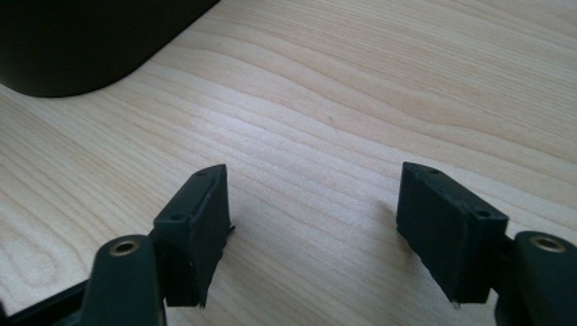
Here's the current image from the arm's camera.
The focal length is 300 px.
The estimated depth of the spot at 183,171 from the camera is 11.8 cm.
Along the camera's viewing axis, the spot at 139,181 is 11.6 cm out.
The depth of the spot at 67,188 is 11.5 cm.
The spot at 200,72 lies at roughly 14.7 cm from the camera.
The spot at 472,95 sits 13.8 cm from the camera.
The spot at 218,143 lies at roughly 12.5 cm from the camera.
The depth of the spot at 531,200 is 11.1 cm.
